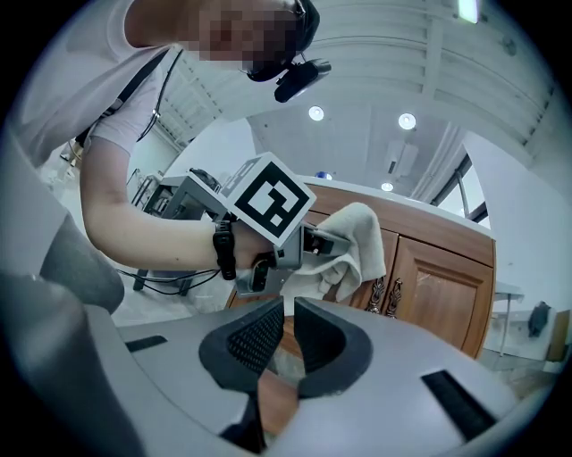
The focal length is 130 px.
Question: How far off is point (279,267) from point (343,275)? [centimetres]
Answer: Measured point to point, point (343,275) and point (279,267) are 12.5 centimeters apart.

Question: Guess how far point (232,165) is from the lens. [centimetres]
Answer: The scene depth at point (232,165) is 377.2 centimeters.

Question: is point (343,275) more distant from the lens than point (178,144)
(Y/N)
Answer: N

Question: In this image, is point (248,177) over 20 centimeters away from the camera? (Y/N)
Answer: N

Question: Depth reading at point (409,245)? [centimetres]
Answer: The range from the camera to point (409,245) is 20.5 centimeters.

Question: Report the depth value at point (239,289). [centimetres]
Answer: The image puts point (239,289) at a depth of 16.4 centimeters.

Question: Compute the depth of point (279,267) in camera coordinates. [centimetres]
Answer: In camera coordinates, point (279,267) has a depth of 14.8 centimeters.

